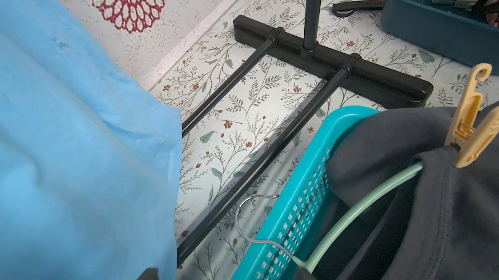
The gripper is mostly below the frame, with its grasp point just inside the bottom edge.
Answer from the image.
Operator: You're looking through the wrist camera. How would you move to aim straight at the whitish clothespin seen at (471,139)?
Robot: right by 0.179 m, then up by 0.029 m
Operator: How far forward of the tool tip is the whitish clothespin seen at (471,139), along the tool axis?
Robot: approx. 0.084 m
